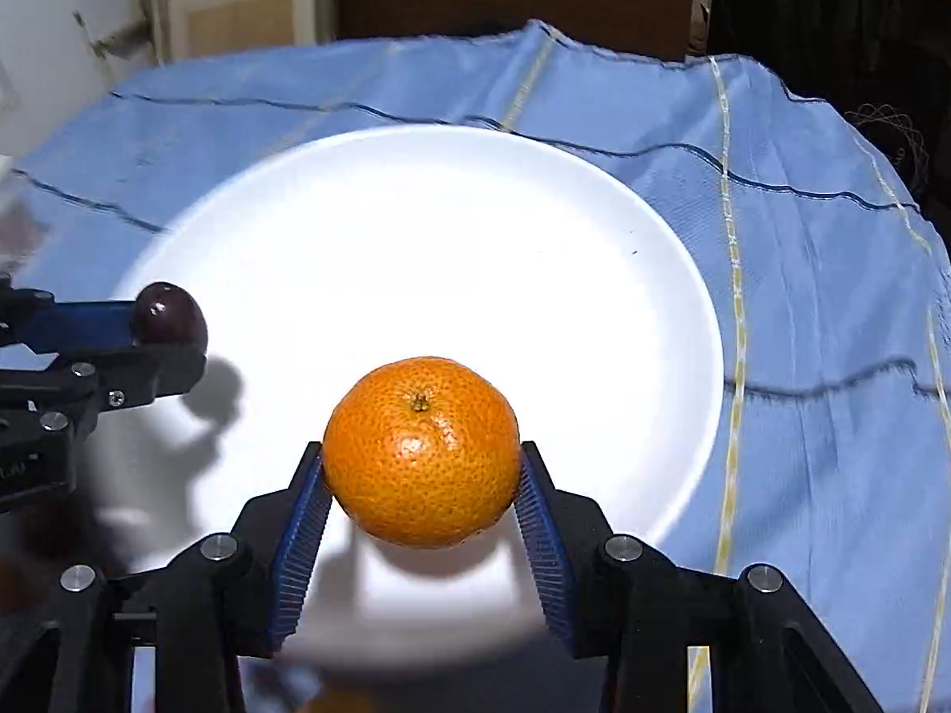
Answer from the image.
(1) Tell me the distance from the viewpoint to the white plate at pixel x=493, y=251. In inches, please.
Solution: ~9.3 inches
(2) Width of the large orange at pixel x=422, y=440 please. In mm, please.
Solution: ~45 millimeters
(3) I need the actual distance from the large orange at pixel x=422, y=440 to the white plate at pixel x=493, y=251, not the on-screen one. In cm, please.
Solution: ~15.0 centimeters
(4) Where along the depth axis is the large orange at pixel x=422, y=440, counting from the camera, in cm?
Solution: ~10.3 centimeters
